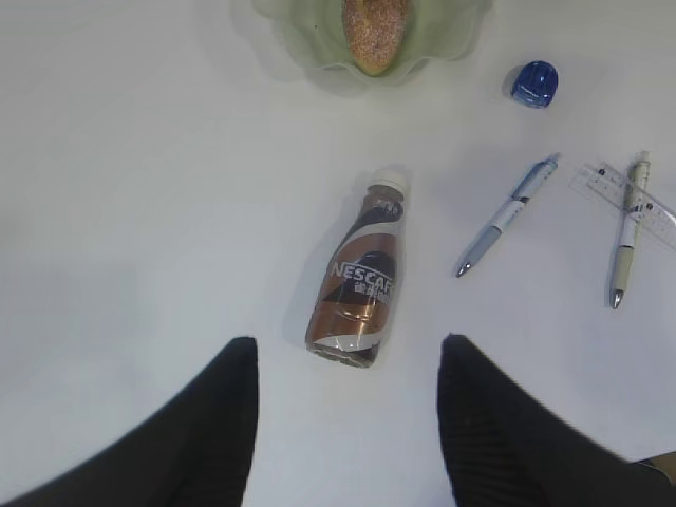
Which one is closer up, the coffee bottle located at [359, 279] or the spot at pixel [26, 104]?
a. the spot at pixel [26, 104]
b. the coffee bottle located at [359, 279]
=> b.
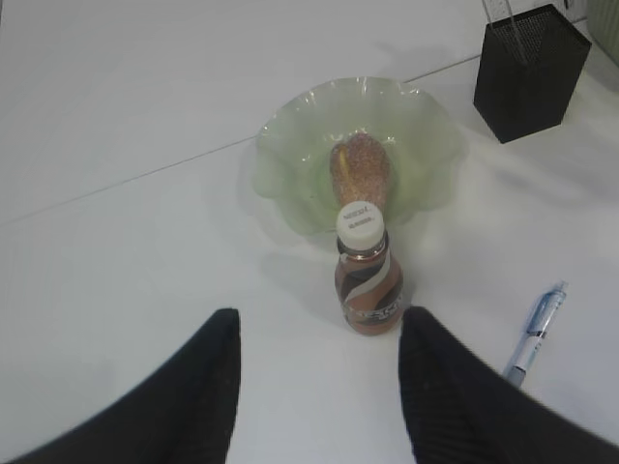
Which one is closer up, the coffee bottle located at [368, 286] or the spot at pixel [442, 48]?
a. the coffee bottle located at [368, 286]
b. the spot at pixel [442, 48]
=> a.
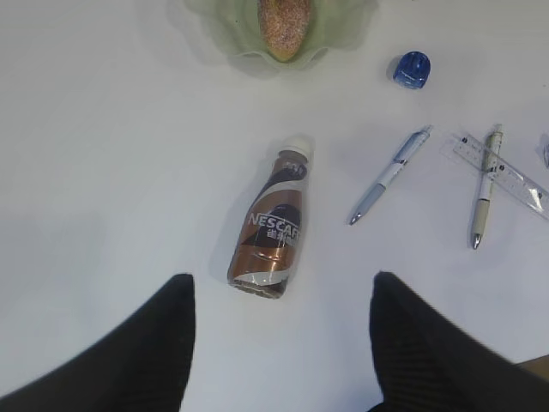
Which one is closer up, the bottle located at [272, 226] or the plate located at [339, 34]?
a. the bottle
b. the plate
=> a.
